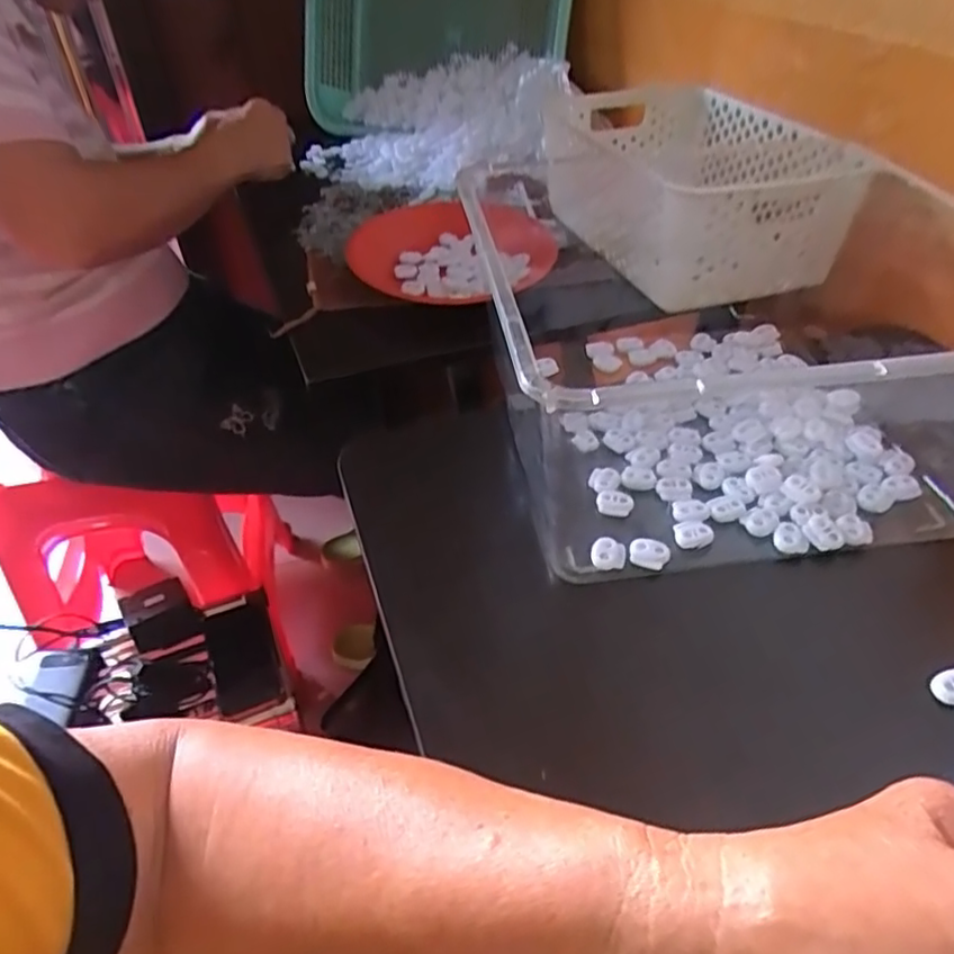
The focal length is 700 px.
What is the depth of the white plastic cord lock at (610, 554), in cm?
40.4
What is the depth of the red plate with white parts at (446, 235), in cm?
68.9
